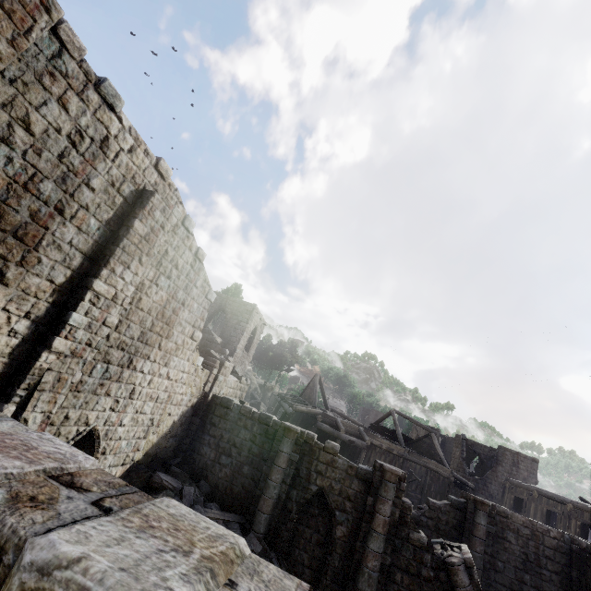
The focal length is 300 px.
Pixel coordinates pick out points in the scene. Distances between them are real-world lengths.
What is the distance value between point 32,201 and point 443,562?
17522 mm

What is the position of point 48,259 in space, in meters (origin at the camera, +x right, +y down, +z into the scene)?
(-5.77, -0.83, 6.90)

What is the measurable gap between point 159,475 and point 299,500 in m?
6.07

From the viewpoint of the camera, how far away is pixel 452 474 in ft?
88.5

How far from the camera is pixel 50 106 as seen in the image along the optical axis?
6.16 metres

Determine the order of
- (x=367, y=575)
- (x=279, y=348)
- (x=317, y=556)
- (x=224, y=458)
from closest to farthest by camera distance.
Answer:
(x=367, y=575)
(x=317, y=556)
(x=224, y=458)
(x=279, y=348)

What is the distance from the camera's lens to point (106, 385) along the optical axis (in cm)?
942

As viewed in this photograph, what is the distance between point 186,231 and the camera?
11047mm

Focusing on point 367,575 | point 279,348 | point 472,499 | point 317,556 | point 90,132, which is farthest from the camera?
point 279,348

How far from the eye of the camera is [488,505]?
15445mm

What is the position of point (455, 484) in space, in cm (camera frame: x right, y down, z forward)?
(1548, 1824, 2855)

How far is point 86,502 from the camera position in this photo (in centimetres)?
146

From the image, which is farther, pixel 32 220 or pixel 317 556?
pixel 317 556

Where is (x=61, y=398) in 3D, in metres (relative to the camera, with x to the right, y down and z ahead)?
(-6.00, 2.64, 7.57)

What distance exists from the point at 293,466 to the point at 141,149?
13.7 metres

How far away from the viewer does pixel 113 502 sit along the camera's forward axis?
1.56m

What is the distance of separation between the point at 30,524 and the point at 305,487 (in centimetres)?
1440

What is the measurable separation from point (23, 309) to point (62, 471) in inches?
276

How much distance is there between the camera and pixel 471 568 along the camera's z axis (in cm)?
1112

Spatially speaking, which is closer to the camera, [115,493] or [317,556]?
[115,493]

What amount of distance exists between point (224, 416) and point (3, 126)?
44.3ft

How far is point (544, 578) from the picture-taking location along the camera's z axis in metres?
14.4
